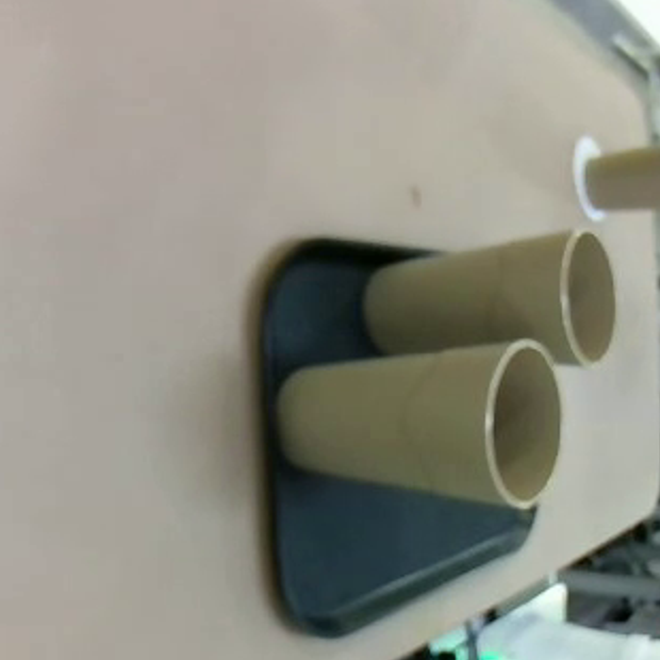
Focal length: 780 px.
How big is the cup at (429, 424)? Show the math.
True size ≈ 16.6 cm
Edges: (277, 424), (558, 424)
Apparent size = 558 − 277 = 281 px
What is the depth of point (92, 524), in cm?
37.7
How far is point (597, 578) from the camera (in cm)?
270.1
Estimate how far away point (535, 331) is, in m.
0.45
